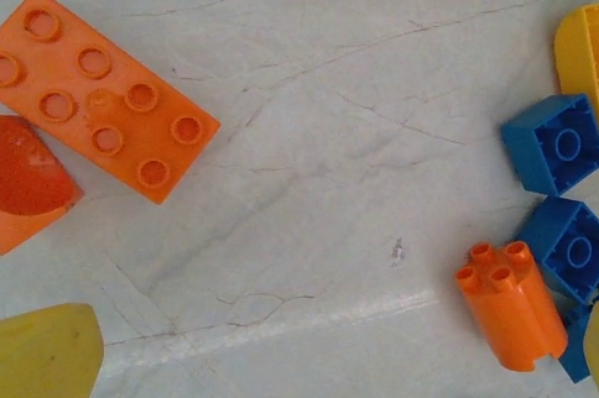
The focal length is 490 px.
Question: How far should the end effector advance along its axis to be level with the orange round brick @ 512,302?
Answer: About 0.07m.

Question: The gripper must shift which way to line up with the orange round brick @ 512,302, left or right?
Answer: Right.

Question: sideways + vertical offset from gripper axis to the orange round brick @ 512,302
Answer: Right: 0.07m, down: 0.06m.

